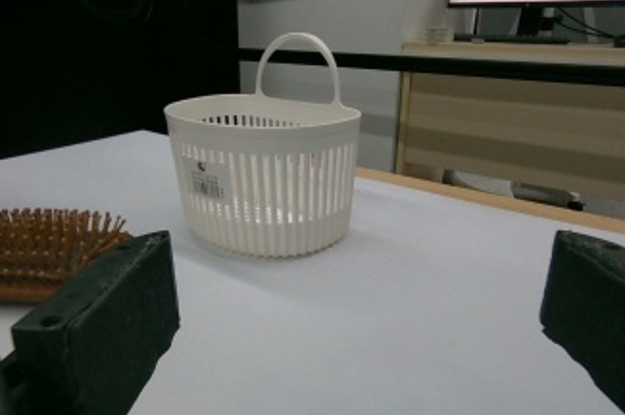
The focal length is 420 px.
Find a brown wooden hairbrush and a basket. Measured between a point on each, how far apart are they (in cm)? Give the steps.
Brown wooden hairbrush: pixel (0, 258), depth ~ 25.2 cm
Basket: pixel (264, 150), depth ~ 27.3 cm
Difference in the image plane ~ 17.2 cm
Depth difference = 27.3 - 25.2 = 2.1 cm
Straight-line distance = sqrt(difference in the image plane**2 + depth difference**2) = sqrt(17.2**2 + 2.1**2) = 17.3 cm
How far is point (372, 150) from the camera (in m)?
1.59
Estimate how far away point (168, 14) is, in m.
1.49
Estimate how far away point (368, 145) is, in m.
1.60
